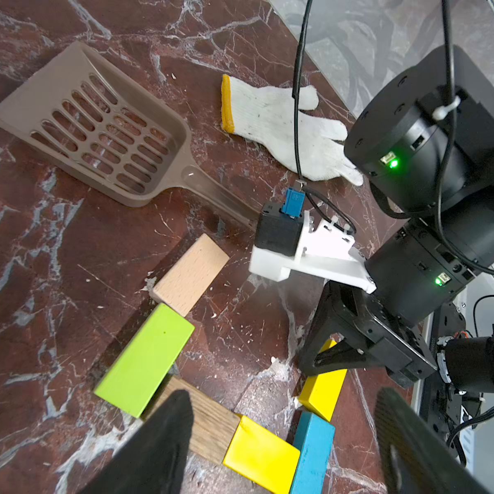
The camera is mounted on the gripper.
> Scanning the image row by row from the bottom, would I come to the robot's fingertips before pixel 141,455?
No.
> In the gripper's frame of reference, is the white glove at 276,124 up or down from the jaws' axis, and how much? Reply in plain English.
Go 0.060 m up.
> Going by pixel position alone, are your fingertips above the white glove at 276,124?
No.
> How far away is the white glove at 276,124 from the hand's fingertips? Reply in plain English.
0.297 m.
